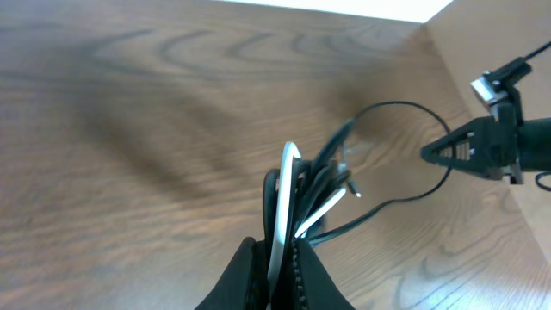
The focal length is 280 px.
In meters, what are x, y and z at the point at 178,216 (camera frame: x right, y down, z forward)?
(-0.113, 0.070, 0.320)

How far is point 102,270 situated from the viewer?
26.9 centimetres

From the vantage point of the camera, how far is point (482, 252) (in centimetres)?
59.6

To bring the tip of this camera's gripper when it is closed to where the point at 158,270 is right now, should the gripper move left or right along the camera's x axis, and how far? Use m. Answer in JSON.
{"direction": "left", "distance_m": 0.124}

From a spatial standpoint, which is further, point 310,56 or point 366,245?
point 310,56

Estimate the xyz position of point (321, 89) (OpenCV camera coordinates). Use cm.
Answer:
(8.0, -12.2, 51.4)

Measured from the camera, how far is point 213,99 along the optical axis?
1.294 ft

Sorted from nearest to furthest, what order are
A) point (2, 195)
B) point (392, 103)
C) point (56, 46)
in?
point (2, 195) → point (56, 46) → point (392, 103)

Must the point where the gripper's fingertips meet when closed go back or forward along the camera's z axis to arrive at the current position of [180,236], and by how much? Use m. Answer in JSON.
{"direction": "forward", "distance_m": 0.218}

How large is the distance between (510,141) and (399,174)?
10.32 inches

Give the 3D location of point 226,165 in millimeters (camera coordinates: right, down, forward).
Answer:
(-67, 14, 371)

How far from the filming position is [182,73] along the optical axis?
38.4 centimetres

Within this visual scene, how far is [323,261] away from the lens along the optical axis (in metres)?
0.394

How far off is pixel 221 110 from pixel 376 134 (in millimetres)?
315

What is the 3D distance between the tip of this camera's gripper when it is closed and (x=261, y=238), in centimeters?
27.7

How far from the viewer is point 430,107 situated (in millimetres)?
693

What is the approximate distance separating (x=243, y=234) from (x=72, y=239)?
0.578ft

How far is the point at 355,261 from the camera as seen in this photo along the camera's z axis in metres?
0.422

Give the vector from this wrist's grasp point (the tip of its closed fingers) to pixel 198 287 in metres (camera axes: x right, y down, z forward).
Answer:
(-0.086, 0.111, 0.210)

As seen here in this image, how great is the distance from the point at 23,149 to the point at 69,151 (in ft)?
0.118

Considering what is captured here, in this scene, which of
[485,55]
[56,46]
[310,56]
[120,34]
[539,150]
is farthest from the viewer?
[485,55]

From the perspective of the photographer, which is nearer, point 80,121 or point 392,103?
point 80,121

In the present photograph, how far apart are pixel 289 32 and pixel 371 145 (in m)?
0.263

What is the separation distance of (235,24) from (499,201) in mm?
761

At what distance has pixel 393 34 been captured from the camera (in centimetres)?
73.0

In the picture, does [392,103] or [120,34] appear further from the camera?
[392,103]

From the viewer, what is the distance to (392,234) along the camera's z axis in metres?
0.480
